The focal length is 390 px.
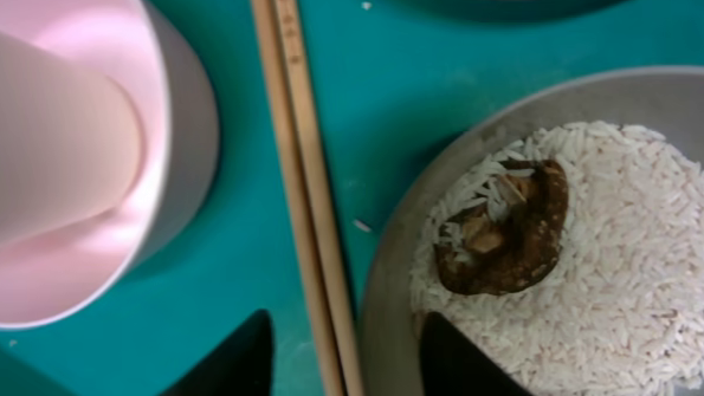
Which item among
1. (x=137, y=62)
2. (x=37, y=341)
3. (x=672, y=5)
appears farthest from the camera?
(x=37, y=341)

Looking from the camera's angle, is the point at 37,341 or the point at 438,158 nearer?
the point at 438,158

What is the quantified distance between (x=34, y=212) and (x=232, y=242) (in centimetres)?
6.1

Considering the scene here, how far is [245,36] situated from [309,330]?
112 mm

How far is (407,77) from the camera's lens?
130mm

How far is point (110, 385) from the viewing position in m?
0.164

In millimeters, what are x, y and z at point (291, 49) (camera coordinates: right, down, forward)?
(-21, -52, 131)

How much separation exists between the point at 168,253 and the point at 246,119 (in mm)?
63

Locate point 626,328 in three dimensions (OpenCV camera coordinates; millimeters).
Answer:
(81, 39, 115)

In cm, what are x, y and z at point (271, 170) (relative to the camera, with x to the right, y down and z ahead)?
(-3.0, -1.0, 14.1)

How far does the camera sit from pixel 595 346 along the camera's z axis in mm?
117

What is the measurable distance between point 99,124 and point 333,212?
0.083 m

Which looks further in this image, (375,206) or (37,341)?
(37,341)

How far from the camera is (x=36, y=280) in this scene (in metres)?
0.123

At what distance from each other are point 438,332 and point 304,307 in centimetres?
7.4

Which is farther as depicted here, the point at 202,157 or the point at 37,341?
the point at 37,341

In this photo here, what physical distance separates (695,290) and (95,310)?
0.702ft

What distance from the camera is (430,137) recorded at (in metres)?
0.131

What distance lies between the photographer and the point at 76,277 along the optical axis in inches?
4.97

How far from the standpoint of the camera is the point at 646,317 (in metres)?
0.113

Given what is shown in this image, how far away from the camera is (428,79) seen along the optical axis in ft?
0.424

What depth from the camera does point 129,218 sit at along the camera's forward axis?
0.480 ft

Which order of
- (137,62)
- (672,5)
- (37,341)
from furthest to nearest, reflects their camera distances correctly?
1. (37,341)
2. (137,62)
3. (672,5)
